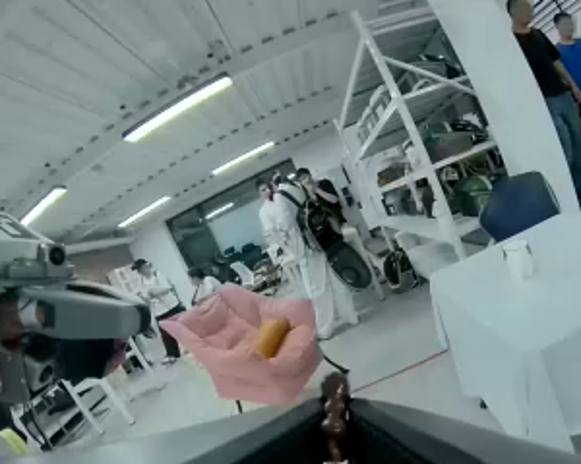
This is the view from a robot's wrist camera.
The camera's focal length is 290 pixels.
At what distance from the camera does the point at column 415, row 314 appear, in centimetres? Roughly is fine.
It's about 220 centimetres away.
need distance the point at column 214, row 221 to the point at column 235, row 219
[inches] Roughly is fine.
Close to 17 inches.
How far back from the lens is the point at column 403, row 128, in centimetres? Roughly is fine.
About 247 centimetres.
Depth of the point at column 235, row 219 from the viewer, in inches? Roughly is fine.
220 inches, roughly.
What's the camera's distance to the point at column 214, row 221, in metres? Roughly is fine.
Its depth is about 5.63 metres.
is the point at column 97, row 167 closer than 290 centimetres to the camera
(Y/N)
N
